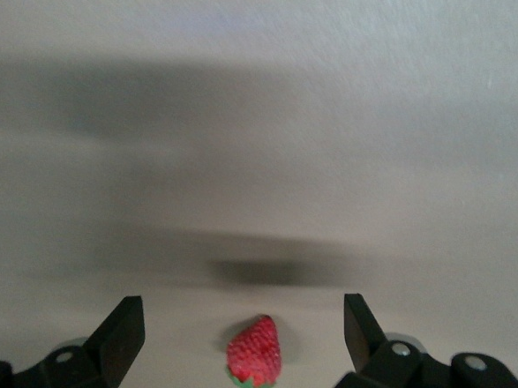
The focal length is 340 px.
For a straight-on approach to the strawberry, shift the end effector zero centimetres right and four centimetres down.
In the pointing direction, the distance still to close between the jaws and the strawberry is two centimetres.
